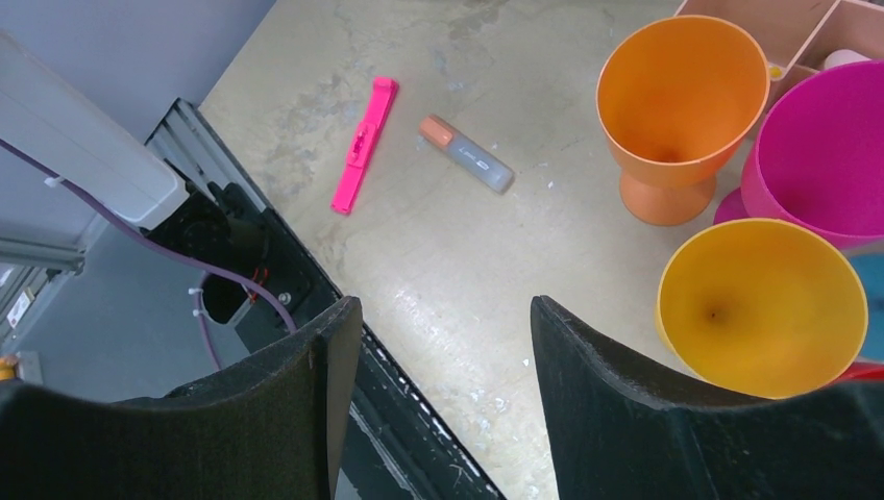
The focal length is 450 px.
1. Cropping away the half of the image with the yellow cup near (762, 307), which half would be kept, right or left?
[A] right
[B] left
B
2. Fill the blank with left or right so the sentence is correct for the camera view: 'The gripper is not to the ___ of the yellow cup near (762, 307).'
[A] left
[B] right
B
